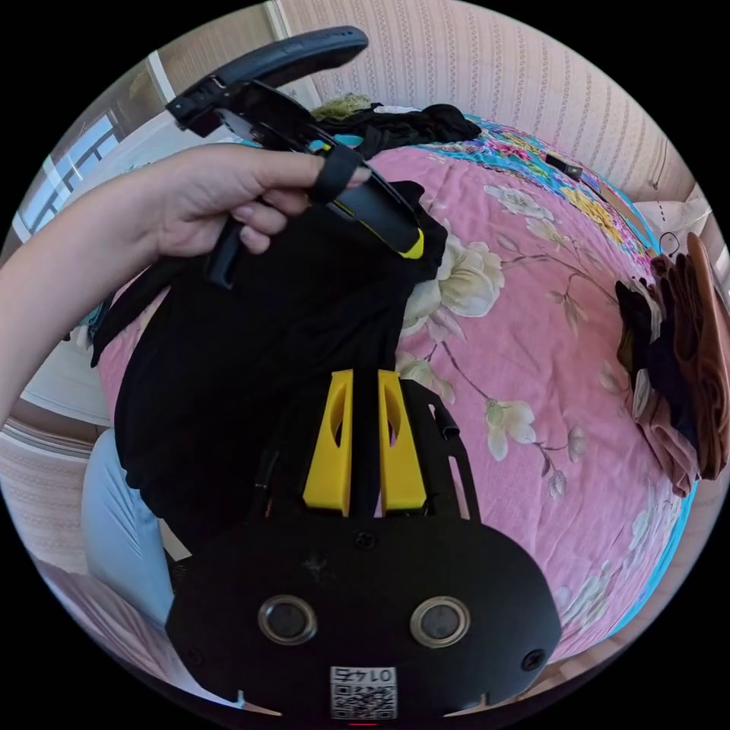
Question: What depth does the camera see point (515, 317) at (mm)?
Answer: 187

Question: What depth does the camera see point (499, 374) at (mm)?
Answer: 171

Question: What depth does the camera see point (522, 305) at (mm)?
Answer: 190

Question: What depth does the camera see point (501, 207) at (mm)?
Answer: 236

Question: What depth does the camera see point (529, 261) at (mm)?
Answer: 204

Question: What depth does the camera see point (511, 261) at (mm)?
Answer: 208

